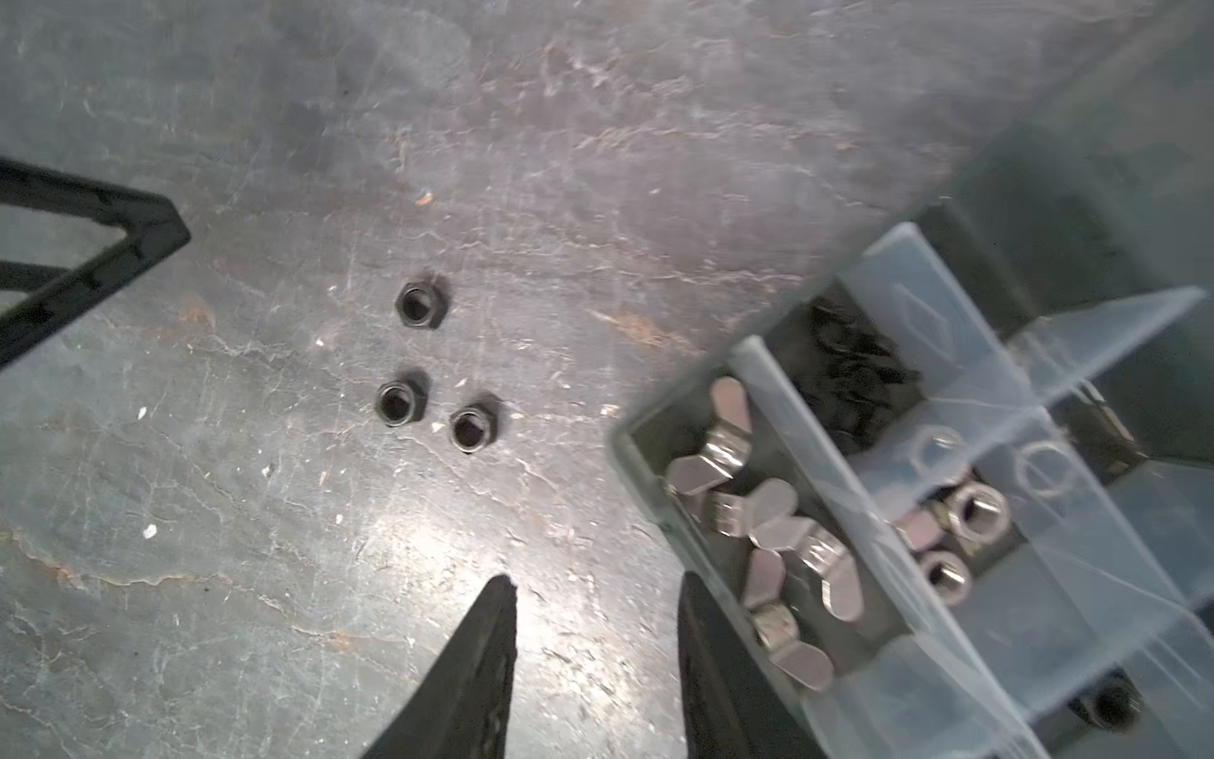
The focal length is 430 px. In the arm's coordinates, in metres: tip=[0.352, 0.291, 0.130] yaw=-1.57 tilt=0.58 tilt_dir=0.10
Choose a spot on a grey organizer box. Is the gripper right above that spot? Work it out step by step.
Grey organizer box: pixel (1077, 607)
Going straight down, the gripper lands at: (615, 507)
Offset right in the picture ≈ 0.171 m
Offset up in the picture ≈ -0.024 m
Picture right, in the arm's axes = (cos(yaw), sin(yaw)) = (cos(-1.57), sin(-1.57)) = (0.001, -1.000)
Picture up, in the arm's axes = (-sin(yaw), cos(yaw)) = (1.000, 0.001)
Move = offset right · picture right + offset up · picture up = 0.171 · (0.001, -1.000) + (-0.024) · (1.000, 0.001) = (-0.024, -0.171) m
Goal = tip + move = (0.352, 0.291) + (-0.024, -0.171) = (0.328, 0.120) m
Length of the move = √((-0.024)² + (-0.171)²) = 0.173 m
Lined up (within 0.02 m)? 0.173 ≥ 0.02, so no
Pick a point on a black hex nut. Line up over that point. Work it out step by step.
Black hex nut: pixel (474, 425)
Going straight down, the gripper lands at: (615, 507)
Offset right in the picture ≈ -0.071 m
Offset up in the picture ≈ 0.037 m
Picture right, in the arm's axes = (cos(yaw), sin(yaw)) = (cos(-1.57), sin(-1.57)) = (0.001, -1.000)
Picture up, in the arm's axes = (-sin(yaw), cos(yaw)) = (1.000, 0.001)
Move = offset right · picture right + offset up · picture up = -0.071 · (0.001, -1.000) + 0.037 · (1.000, 0.001) = (0.037, 0.071) m
Goal = tip + move = (0.352, 0.291) + (0.037, 0.071) = (0.389, 0.362) m
Length of the move = √(0.037² + 0.071²) = 0.080 m
Already lined up (within 0.02 m)? 0.080 ≥ 0.02, so no
